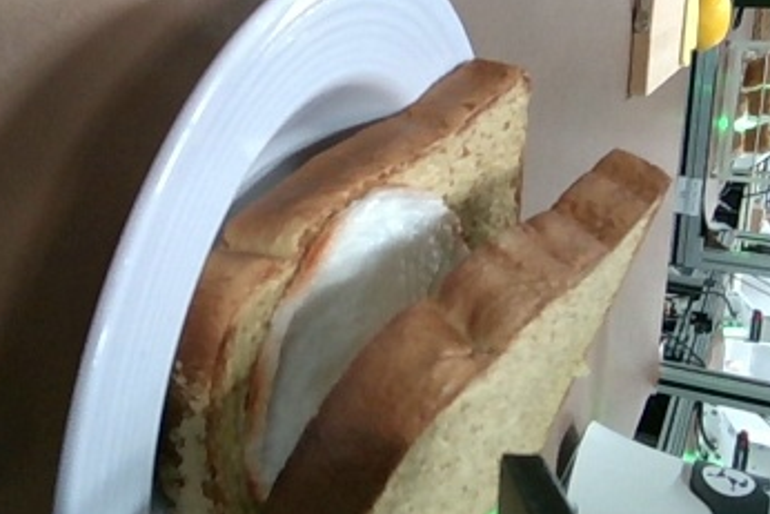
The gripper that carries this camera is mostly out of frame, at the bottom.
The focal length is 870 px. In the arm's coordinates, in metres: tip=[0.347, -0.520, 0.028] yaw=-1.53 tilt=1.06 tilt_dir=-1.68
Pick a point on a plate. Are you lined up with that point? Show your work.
Plate: pixel (346, 43)
Going straight down, the gripper lands at: (246, 500)
Offset right in the image ≈ 0.056 m
Offset up in the image ≈ 0.082 m
Image right, in the arm's axes = (cos(yaw), sin(yaw)) = (cos(-1.53), sin(-1.53)) = (0.041, -0.999)
Image up, in the arm's axes = (-sin(yaw), cos(yaw)) = (0.999, 0.041)
Move = offset right · image right + offset up · image up = 0.056 · (0.041, -0.999) + 0.082 · (0.999, 0.041) = (0.084, -0.053) m
Goal = tip + move = (0.347, -0.520) + (0.084, -0.053) = (0.431, -0.573) m
Distance to move = √(0.084² + (-0.053)²) = 0.099 m
Lined up (within 0.02 m)? 0.099 ≥ 0.02, so no
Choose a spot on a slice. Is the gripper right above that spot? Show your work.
Slice: pixel (459, 386)
Going straight down, the gripper lands at: (246, 500)
Offset right in the image ≈ 0.020 m
Offset up in the image ≈ 0.022 m
Image right, in the arm's axes = (cos(yaw), sin(yaw)) = (cos(-1.53), sin(-1.53)) = (0.041, -0.999)
Image up, in the arm's axes = (-sin(yaw), cos(yaw)) = (0.999, 0.041)
Move = offset right · image right + offset up · image up = 0.020 · (0.041, -0.999) + 0.022 · (0.999, 0.041) = (0.023, -0.019) m
Goal = tip + move = (0.347, -0.520) + (0.023, -0.019) = (0.370, -0.539) m
Distance to move = √(0.023² + (-0.019)²) = 0.030 m
Lined up (within 0.02 m)? 0.030 ≥ 0.02, so no
